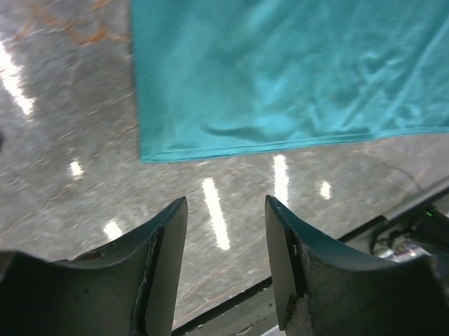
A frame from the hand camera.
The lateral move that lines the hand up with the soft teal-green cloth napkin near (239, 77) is 1 cm right.
